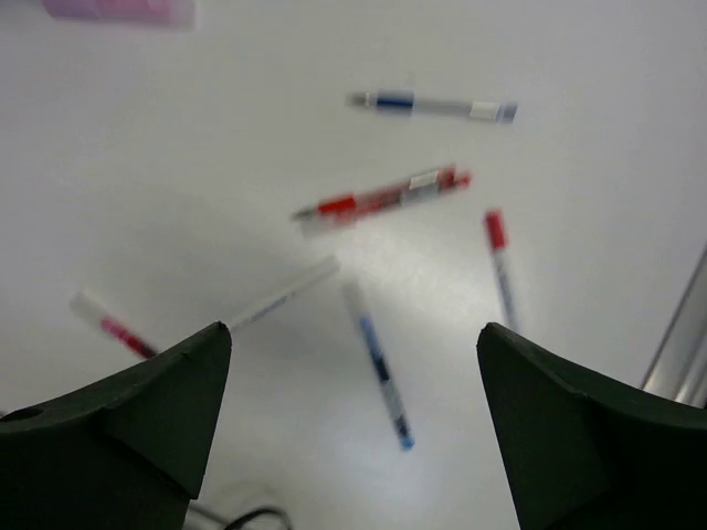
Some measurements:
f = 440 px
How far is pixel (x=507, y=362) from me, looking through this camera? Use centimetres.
12.0 centimeters

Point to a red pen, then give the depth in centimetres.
(x=381, y=198), 35.4 centimeters

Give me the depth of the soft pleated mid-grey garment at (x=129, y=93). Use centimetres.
I can't see the soft pleated mid-grey garment here.

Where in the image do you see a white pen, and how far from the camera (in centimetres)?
(x=282, y=294), 35.4 centimeters

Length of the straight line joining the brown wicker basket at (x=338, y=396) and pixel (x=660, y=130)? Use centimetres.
I can't find the brown wicker basket in this picture.

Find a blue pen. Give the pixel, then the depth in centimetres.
(x=433, y=107), 35.8 centimeters

